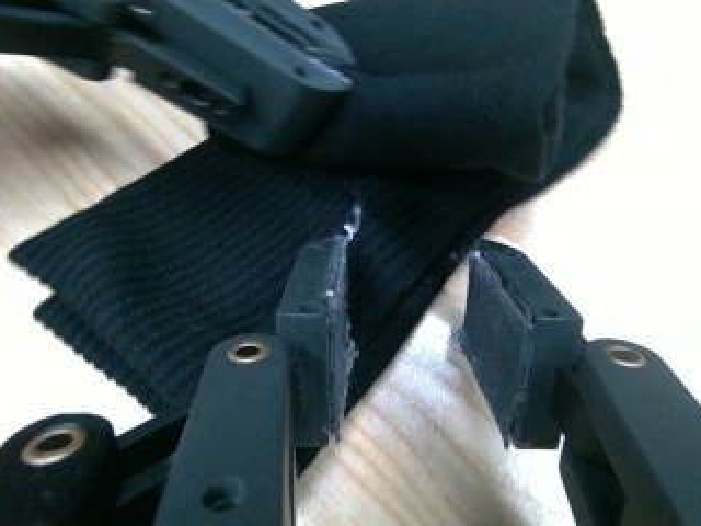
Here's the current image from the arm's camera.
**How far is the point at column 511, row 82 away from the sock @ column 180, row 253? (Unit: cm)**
about 7.8 cm

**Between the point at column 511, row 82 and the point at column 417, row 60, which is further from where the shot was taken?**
the point at column 417, row 60

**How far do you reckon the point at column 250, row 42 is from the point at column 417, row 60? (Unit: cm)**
about 3.7 cm

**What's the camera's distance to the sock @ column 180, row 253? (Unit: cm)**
about 10.9 cm

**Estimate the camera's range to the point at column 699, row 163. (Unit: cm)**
about 12.4 cm

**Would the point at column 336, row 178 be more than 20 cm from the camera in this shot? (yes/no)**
no

